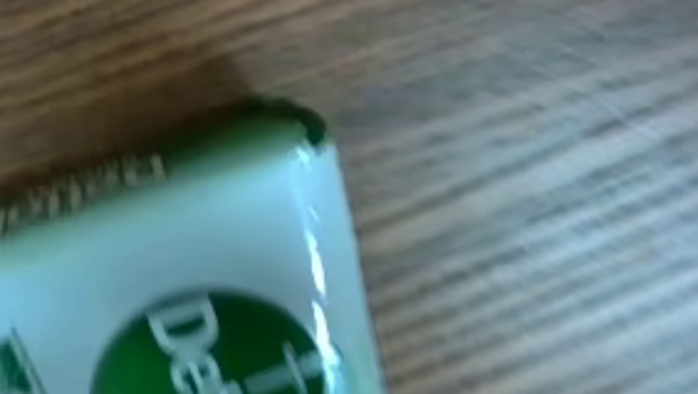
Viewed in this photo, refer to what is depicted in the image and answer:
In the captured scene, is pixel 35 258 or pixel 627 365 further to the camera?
pixel 627 365

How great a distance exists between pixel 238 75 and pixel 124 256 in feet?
0.108

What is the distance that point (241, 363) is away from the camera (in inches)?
3.58

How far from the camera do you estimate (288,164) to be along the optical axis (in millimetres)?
86

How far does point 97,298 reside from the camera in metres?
0.085

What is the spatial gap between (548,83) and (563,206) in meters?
0.020

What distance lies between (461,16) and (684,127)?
0.040 metres

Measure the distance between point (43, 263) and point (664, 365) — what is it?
0.350 feet

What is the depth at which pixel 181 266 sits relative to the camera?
86 millimetres

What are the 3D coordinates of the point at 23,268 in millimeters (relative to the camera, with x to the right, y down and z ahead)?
(-35, 8, 83)

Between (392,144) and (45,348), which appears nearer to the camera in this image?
(45,348)

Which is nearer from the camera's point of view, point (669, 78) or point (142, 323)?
point (142, 323)

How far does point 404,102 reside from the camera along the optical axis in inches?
4.52

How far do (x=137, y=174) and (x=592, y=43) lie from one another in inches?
2.62

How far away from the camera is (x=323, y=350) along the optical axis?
0.306ft

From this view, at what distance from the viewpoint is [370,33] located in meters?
0.110

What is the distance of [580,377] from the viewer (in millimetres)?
140

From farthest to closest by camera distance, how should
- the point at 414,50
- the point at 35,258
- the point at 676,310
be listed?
the point at 676,310 > the point at 414,50 > the point at 35,258

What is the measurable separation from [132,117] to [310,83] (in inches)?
0.96

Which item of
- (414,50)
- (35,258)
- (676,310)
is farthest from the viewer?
(676,310)

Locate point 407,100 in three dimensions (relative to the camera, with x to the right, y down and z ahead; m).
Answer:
(0.007, -0.013, 0.115)

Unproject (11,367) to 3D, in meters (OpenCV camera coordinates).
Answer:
(-0.038, 0.019, 0.085)

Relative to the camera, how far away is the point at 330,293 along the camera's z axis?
0.092 metres
